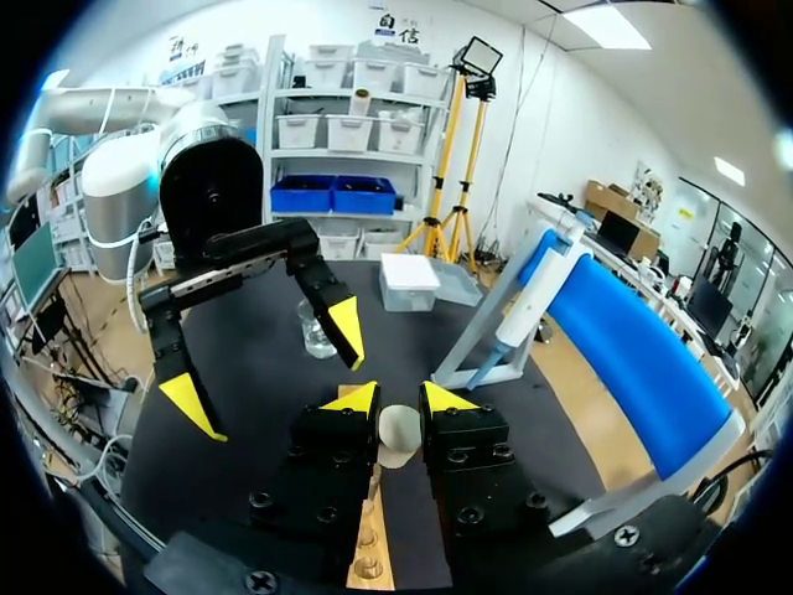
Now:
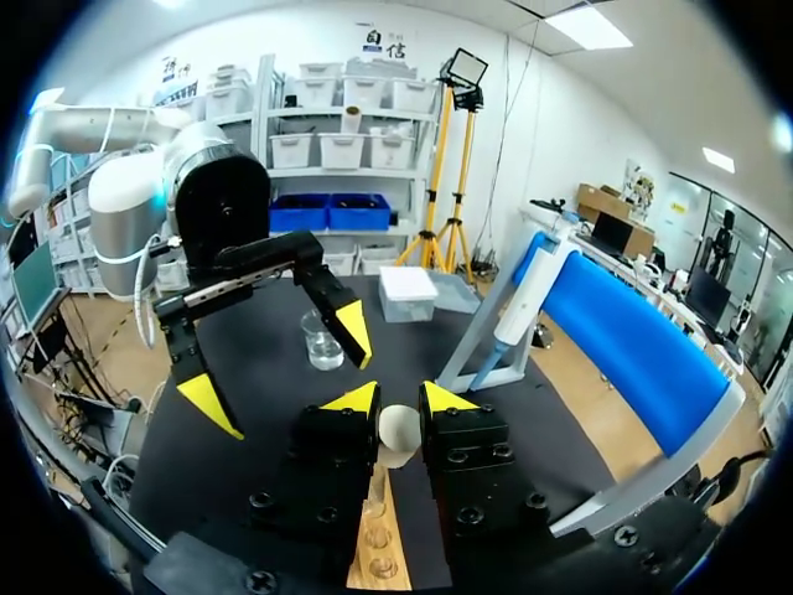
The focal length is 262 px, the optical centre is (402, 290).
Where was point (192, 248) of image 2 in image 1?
[179, 236]
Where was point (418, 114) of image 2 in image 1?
[428, 100]
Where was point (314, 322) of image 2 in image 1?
[309, 310]
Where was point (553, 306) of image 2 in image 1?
[558, 309]
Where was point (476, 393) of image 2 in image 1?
[475, 390]
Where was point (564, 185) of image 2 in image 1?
[572, 180]
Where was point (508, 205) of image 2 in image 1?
[515, 196]
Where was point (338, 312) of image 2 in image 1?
[331, 310]
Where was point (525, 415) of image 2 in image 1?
[521, 415]
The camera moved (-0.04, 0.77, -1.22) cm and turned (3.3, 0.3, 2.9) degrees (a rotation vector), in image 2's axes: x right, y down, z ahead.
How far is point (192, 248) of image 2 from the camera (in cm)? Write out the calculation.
Same point in image 1: (179, 236)
Lens distortion: too large to triangulate
Depth ≈ 12.9 cm
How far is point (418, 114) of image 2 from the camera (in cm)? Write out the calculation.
Same point in image 1: (428, 100)
Lens distortion: too large to triangulate
Depth ≈ 143.2 cm
